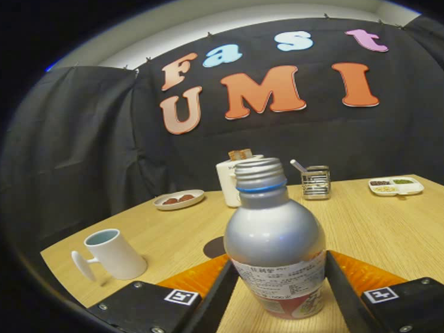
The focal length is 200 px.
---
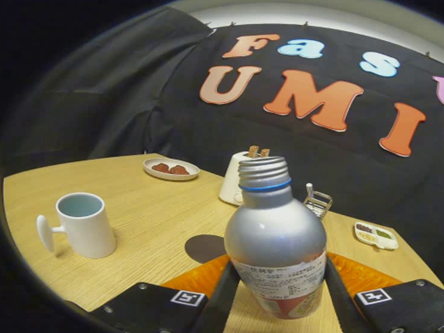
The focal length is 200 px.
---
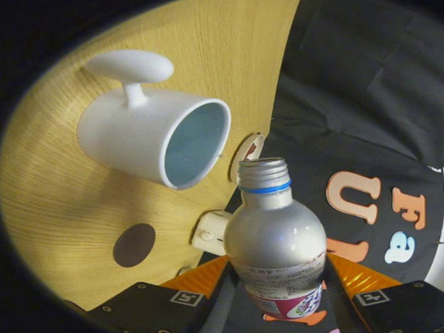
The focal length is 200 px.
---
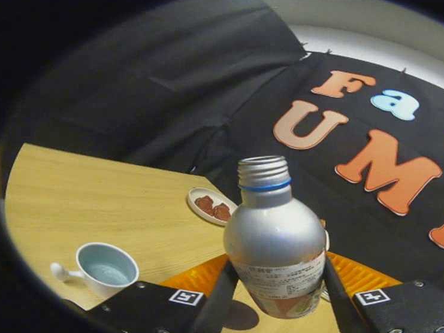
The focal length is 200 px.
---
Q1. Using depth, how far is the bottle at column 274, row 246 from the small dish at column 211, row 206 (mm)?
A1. 565 mm

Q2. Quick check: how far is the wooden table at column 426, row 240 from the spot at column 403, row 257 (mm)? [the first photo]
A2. 76 mm

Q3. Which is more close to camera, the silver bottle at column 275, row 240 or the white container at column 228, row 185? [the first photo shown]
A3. the silver bottle

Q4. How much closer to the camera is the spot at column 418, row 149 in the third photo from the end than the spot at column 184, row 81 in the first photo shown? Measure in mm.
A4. 510 mm

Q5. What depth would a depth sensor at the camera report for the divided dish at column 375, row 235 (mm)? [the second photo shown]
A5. 463 mm

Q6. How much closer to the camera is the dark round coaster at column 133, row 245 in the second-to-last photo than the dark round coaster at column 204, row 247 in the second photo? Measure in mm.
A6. 61 mm

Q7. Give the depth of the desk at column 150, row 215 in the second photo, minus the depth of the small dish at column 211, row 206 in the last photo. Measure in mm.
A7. -226 mm

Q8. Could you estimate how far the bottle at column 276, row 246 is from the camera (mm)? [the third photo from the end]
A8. 89 mm

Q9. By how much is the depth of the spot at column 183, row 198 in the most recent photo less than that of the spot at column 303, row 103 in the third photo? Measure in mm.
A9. 236 mm

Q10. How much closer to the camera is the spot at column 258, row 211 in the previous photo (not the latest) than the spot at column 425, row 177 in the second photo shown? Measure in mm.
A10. 430 mm

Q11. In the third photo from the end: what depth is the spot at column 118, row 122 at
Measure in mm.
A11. 938 mm

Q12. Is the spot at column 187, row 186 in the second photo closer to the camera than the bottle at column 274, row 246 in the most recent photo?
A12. no

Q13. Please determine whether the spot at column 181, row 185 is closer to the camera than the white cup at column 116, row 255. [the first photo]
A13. no

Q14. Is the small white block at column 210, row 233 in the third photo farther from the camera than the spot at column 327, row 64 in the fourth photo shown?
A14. no

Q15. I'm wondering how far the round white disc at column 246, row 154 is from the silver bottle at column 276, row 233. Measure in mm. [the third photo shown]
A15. 519 mm

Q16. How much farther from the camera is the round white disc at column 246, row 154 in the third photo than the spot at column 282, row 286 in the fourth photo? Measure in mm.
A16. 513 mm

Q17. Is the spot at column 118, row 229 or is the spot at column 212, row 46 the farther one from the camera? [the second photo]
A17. the spot at column 212, row 46

